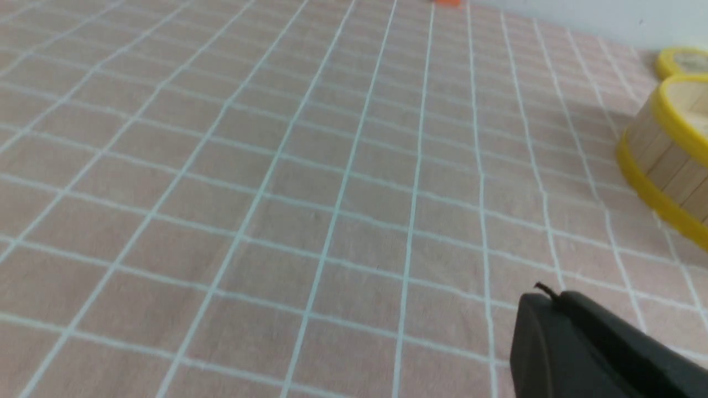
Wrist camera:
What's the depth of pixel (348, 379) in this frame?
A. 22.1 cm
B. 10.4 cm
A
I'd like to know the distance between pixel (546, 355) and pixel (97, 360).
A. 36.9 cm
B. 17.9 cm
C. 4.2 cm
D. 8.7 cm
B
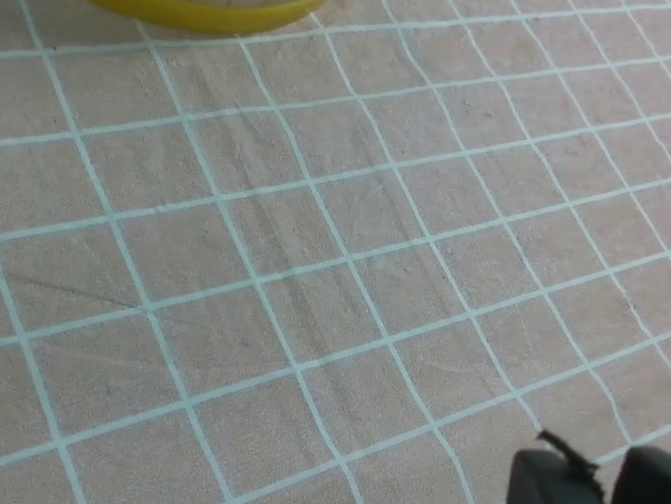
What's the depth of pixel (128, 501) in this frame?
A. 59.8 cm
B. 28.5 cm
B
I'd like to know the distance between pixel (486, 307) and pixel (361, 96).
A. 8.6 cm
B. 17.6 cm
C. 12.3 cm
C
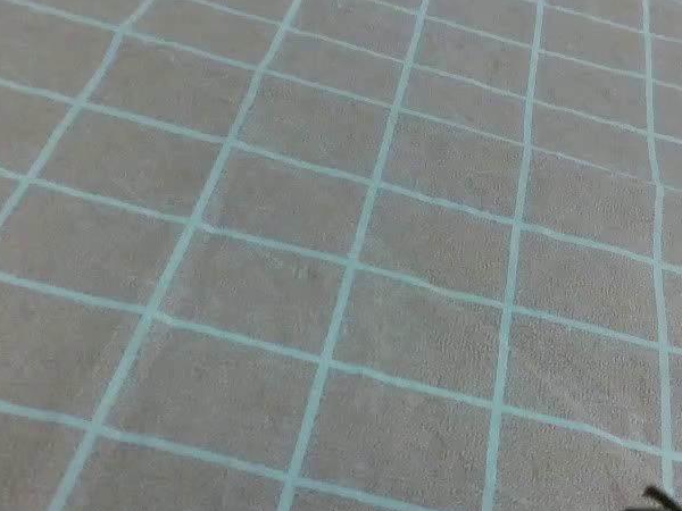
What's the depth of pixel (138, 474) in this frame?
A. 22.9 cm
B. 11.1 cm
A
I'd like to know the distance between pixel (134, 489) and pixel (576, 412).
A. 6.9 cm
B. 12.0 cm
B
